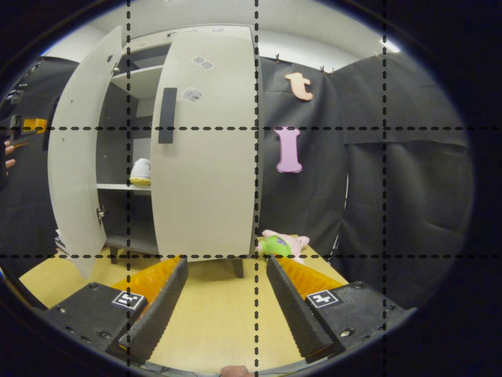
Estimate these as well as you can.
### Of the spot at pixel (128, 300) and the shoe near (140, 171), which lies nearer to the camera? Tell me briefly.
The spot at pixel (128, 300), by the look of it.

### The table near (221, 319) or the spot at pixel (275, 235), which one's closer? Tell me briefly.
The table near (221, 319), I think.

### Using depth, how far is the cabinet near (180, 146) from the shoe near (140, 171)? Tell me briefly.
Somewhere around 0.138 metres.

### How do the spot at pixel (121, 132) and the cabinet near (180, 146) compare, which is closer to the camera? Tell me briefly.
The cabinet near (180, 146), it seems.

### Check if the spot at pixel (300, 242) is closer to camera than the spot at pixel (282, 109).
Yes.

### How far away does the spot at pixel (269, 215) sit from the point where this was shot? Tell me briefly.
It's about 1.023 metres away.

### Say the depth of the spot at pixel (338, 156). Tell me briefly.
Around 1.027 metres.

